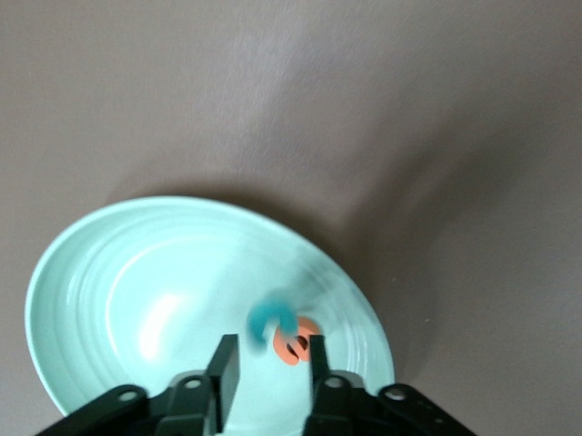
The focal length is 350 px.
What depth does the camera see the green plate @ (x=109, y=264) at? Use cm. Depth: 19 centimetres.
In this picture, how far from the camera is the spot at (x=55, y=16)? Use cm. Somewhere near 16 centimetres.
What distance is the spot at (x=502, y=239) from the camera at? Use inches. Its depth is about 6 inches.
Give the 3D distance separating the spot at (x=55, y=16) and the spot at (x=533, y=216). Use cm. Roughly 23 centimetres.
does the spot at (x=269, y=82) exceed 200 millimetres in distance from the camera no
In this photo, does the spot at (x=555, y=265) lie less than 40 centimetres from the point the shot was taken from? yes
